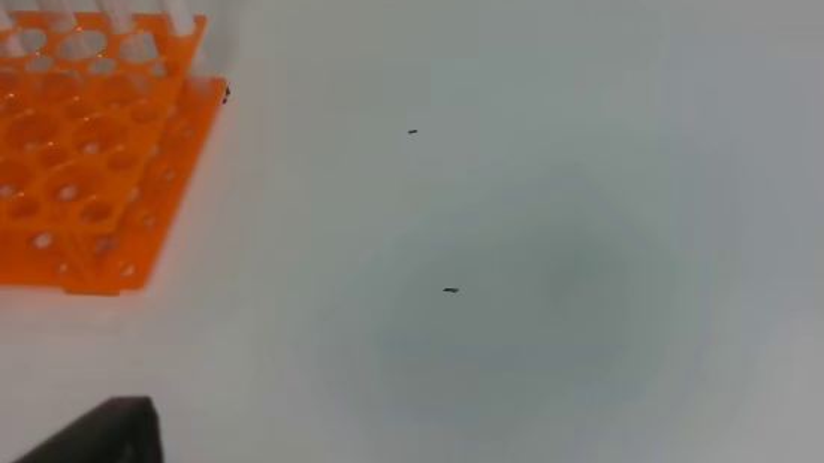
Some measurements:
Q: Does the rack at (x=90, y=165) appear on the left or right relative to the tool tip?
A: left
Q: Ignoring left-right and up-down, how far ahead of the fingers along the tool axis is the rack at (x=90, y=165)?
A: roughly 0.337 meters
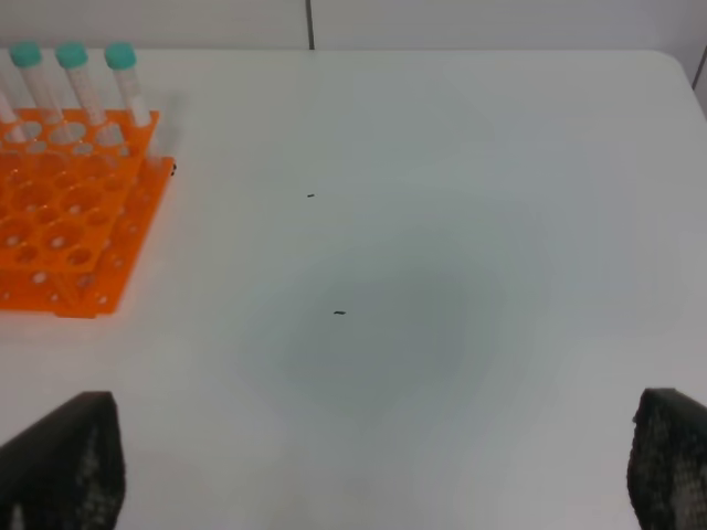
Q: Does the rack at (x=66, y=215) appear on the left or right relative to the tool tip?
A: left
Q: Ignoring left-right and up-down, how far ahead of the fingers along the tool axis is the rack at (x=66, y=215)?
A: roughly 0.344 meters
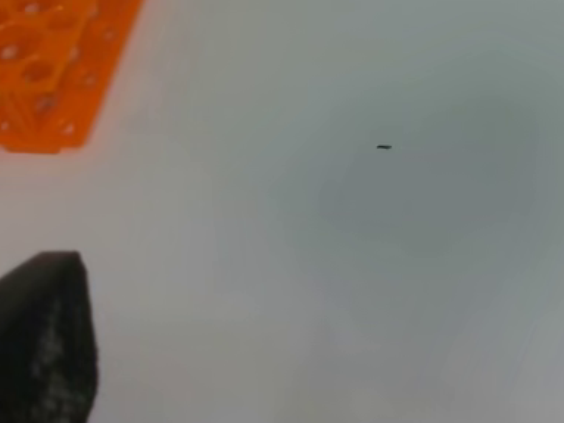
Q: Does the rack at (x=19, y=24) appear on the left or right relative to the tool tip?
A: left
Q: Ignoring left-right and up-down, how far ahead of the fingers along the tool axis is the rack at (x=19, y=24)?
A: roughly 0.338 meters
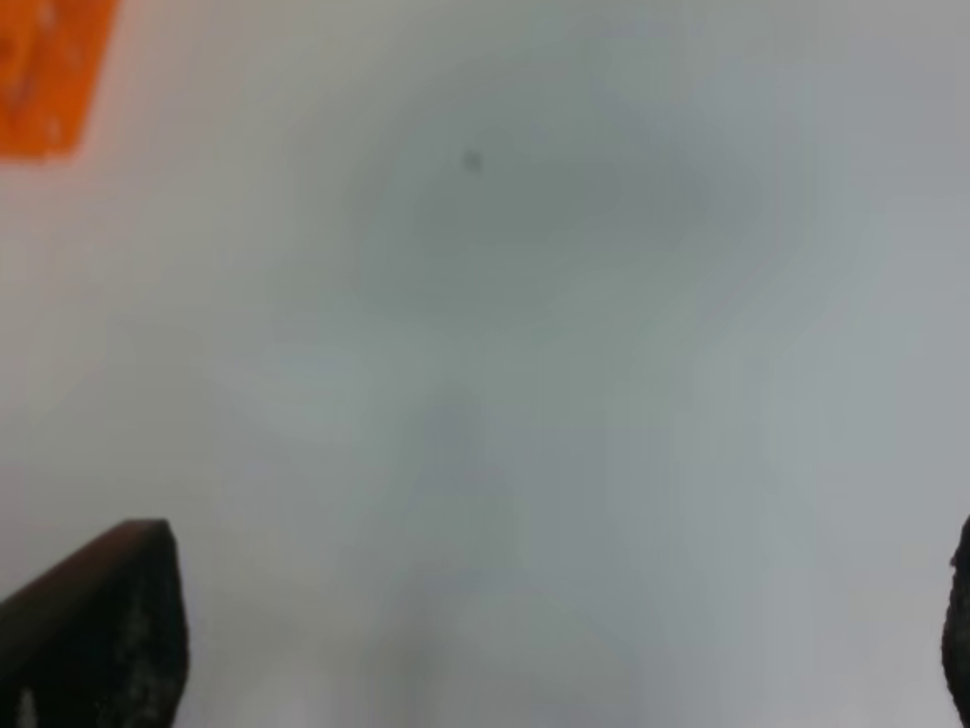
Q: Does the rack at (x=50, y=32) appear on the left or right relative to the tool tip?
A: left
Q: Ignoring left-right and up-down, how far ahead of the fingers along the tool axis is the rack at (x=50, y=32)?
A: roughly 0.302 meters
